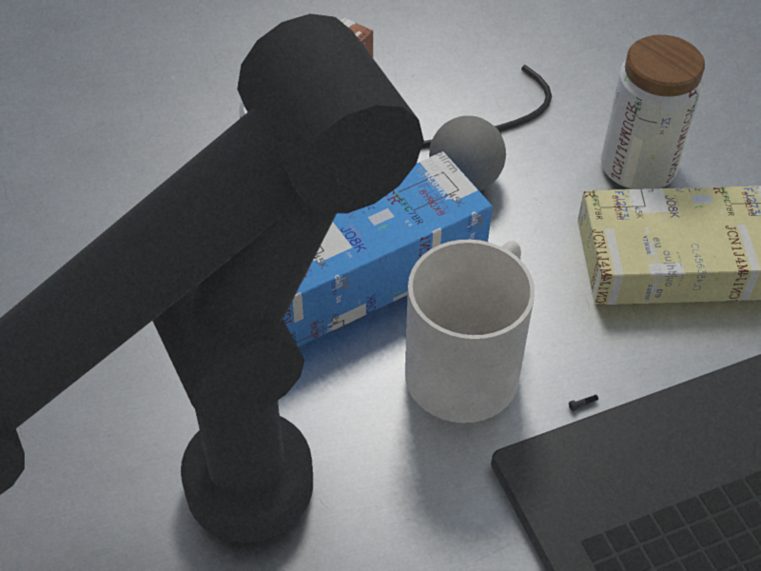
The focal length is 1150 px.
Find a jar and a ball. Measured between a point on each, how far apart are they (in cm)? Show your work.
Jar: at (653, 111), depth ≈ 93.9 cm
Ball: at (472, 148), depth ≈ 96.4 cm
Offset in the image plane ≈ 14.8 cm
Depth offset = 96.4 - 93.9 = 2.5 cm
Distance = √(offset in the image plane² + depth offset²) = √(14.8² + 2.5²) = 15.0 cm
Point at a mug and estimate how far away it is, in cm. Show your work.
Pixel: (467, 305)
Opposite edges: (465, 422), (473, 239)
Size in the image = √((473 - 465)² + (422 - 239)²) = 183 px
Physical size ≈ 13.8 cm
Distance from the camera = focal length · physical size / size in the image = 1150 · 13.8 / 183 = 86.7 cm
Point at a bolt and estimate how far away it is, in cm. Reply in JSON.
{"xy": [582, 402], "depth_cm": 87.3}
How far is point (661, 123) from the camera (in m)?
0.95
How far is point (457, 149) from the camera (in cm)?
96.6
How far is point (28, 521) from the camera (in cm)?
81.5
